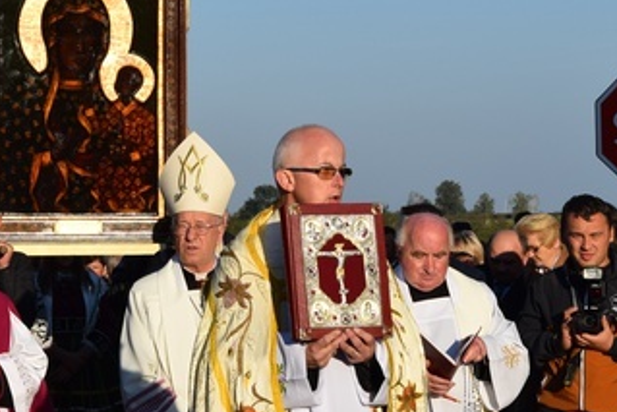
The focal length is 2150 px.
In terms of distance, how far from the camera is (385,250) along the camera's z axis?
22.6 feet

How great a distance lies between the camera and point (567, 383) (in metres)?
9.44

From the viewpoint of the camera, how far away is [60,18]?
1483 centimetres

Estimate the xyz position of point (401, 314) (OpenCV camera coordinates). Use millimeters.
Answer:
(312, 365, 7270)

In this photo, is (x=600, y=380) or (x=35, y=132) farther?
(x=35, y=132)

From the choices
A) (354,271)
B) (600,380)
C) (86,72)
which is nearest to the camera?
(354,271)

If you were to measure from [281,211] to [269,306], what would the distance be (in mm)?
332

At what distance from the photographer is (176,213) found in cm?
1002

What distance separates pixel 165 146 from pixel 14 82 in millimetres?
1137

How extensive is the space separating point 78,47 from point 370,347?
27.4 feet

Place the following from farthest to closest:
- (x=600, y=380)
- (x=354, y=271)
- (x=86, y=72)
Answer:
(x=86, y=72)
(x=600, y=380)
(x=354, y=271)

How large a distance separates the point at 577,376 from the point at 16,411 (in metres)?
2.65

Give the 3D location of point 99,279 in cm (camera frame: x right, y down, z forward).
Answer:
(-134, 47, 1372)

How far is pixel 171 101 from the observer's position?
15066 millimetres

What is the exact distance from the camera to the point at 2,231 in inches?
577

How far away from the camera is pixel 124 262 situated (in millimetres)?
13159

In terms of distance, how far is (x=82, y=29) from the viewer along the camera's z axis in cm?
1482

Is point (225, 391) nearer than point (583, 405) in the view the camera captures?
Yes

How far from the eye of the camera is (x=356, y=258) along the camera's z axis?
681 cm

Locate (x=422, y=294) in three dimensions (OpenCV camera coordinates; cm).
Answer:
(43, 34, 821)

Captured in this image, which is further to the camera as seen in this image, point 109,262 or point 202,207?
point 109,262

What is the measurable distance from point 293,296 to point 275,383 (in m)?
0.46

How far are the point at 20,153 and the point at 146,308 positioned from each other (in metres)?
5.49
